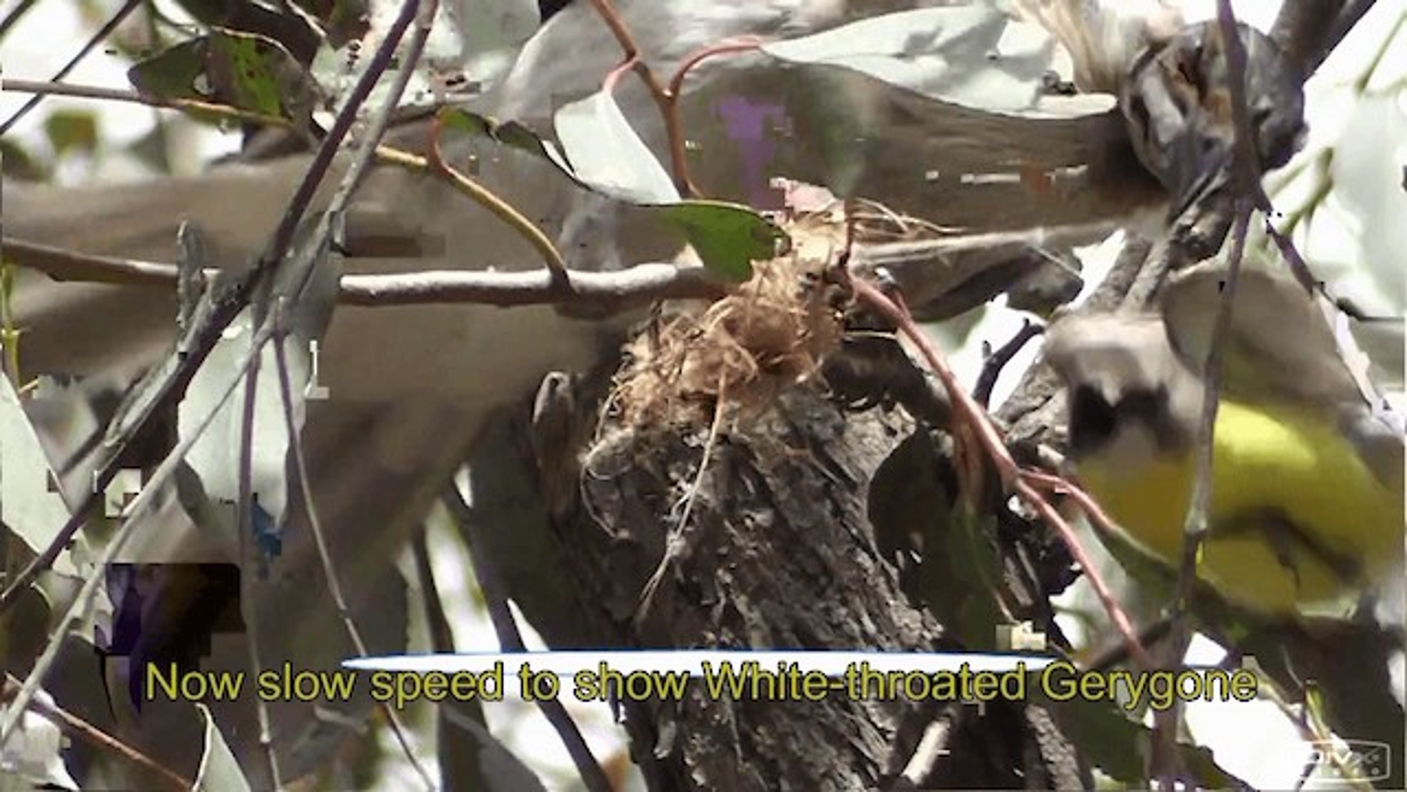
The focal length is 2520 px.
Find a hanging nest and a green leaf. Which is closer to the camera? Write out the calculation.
Hanging nest: at (752, 328), depth ≈ 42.6 cm
Green leaf: at (231, 75), depth ≈ 37.7 cm
Compare the depths: 37.7 < 42.6
Answer: green leaf
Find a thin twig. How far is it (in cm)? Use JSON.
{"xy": [1003, 460], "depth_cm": 41.9}
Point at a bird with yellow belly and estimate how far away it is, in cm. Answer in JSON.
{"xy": [1260, 441], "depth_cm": 39.3}
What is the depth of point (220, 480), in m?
0.351
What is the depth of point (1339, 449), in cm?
39.2
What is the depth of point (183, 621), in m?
0.417
